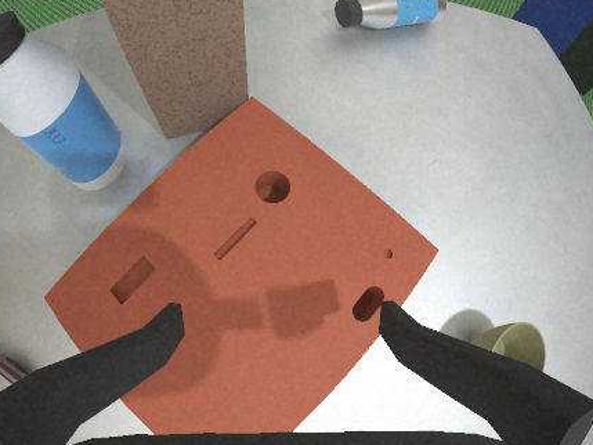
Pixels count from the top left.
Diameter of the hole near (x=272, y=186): 2.0cm
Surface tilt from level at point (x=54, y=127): 90°
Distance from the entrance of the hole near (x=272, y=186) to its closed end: 2.3cm
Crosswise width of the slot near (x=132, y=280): 1.1cm
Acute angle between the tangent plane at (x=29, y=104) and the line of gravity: 29°
